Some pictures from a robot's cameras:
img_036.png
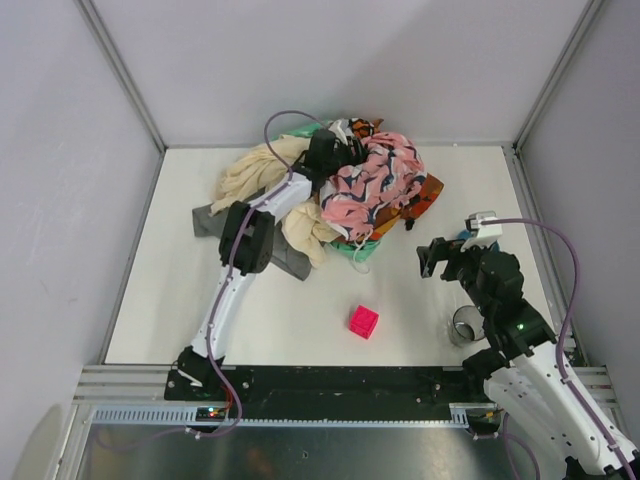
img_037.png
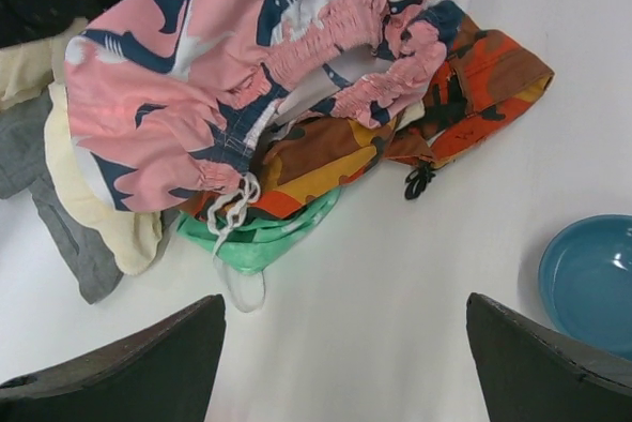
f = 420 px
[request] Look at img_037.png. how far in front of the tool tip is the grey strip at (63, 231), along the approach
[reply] about 22.7 cm
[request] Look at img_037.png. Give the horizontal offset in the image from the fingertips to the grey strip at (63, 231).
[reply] left 31.1 cm
